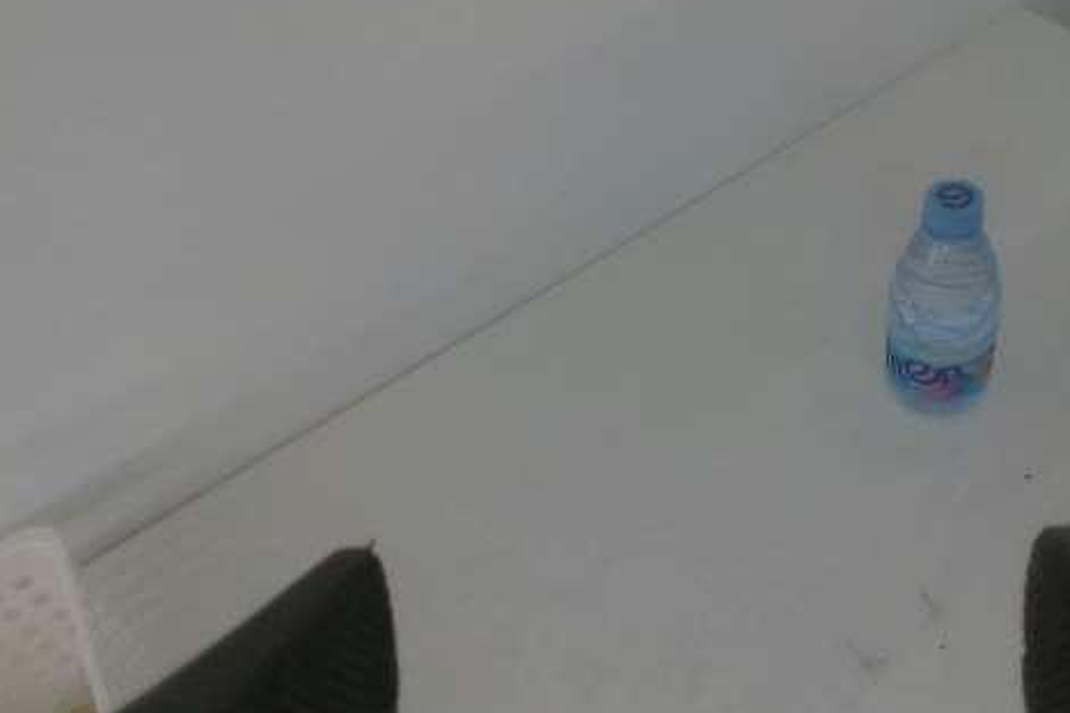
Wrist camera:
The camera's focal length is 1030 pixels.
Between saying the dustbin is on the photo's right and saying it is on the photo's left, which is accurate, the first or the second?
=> the second
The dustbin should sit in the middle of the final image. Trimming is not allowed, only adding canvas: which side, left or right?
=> left
